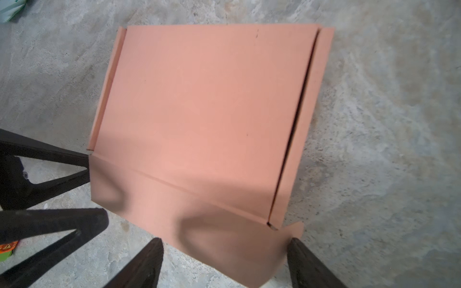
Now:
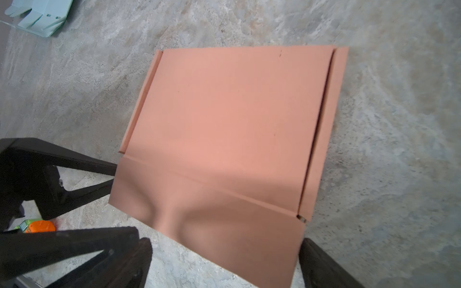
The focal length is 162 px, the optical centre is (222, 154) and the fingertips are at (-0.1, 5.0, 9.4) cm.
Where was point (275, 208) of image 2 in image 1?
[246, 215]
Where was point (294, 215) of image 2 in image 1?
[264, 222]
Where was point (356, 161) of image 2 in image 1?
[337, 159]
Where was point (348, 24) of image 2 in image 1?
[329, 5]
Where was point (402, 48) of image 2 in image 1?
[386, 32]
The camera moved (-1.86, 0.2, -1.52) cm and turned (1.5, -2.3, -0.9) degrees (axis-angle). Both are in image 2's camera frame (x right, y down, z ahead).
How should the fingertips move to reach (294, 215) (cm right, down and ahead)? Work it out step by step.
In image 1: (264, 222)
Lens distortion: small
Without the rotation = (264, 222) rotated by (-1.5, 2.3, 0.9) degrees = (270, 229)
Parallax in x = 270 - 294 = -24 px
Pixels from centre = 270 - 222 = 48 px
Depth = (focal length × move right - pixels from centre × move ahead) / parallax = (162 × (-1.86) - 48 × (-1.52)) / (-24) = (-301.32 - (-72.96)) / (-24) = -228.36 / (-24) = 9.5 cm
Right of the camera ≈ 4.2 cm
Down from the camera ≈ 3.3 cm
Offset = (right, down, depth) - fingertips = (4.2, 3.3, 9.5) - (-0.1, 5.0, 9.4) = (4.3, -1.7, 0.1) cm
Between the fingers? maybe
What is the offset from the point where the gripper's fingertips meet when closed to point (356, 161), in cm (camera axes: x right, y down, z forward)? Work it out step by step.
In image 1: (337, 159)
Lens distortion: small
Without the rotation = (337, 159) rotated by (-1.5, 2.3, 0.9) degrees = (347, 165)
Parallax in x = 347 - 356 = -9 px, too small to triangulate
Depth ≈ 12.4 cm
Right of the camera = (x - centre x) × depth / focal length = (356 - 222) × 12.4 / 162 = 10.3 cm
Down from the camera = (y - centre y) × depth / focal length = (161 - 154) × 12.4 / 162 = 0.5 cm
Offset = (right, down, depth) - fingertips = (10.3, 0.5, 12.4) - (-0.1, 5.0, 9.4) = (10.4, -4.5, 3.0) cm
Between the fingers? no
